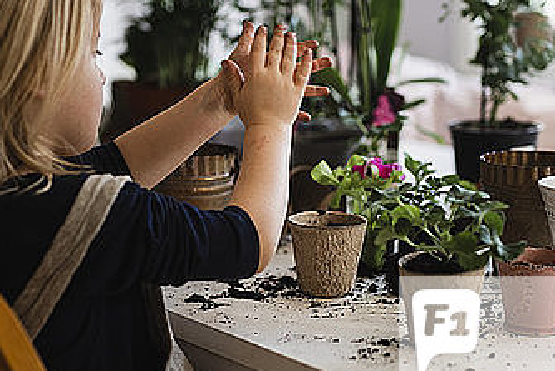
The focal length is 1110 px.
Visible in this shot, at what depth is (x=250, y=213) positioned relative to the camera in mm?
1135

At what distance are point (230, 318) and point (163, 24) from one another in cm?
92

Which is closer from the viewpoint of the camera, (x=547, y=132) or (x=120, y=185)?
(x=120, y=185)

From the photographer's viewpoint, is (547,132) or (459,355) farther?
(547,132)

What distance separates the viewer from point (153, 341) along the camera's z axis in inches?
47.0

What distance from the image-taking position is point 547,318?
1079 mm

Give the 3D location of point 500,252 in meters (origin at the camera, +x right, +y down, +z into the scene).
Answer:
(0.22, 0.06, 1.07)

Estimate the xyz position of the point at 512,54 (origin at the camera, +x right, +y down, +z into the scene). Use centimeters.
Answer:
(33, -18, 156)

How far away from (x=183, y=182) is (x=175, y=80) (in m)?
0.65

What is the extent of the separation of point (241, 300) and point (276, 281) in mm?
78

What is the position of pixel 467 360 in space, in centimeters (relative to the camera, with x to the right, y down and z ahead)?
(17, 16, 102)

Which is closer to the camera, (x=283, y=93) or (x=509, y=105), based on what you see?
(x=283, y=93)

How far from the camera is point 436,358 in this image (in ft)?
3.36

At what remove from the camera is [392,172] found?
4.25 ft

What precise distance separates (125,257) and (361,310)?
0.28 metres

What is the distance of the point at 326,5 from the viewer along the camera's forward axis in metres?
1.80

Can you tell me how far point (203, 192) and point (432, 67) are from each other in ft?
8.02

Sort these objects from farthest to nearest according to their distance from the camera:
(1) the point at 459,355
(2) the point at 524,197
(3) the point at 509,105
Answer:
(3) the point at 509,105 > (2) the point at 524,197 > (1) the point at 459,355

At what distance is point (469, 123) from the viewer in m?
1.64

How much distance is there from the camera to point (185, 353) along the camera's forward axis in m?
1.22

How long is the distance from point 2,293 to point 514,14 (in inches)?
34.5

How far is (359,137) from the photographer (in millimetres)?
1535

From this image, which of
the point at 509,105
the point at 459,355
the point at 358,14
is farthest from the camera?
the point at 509,105
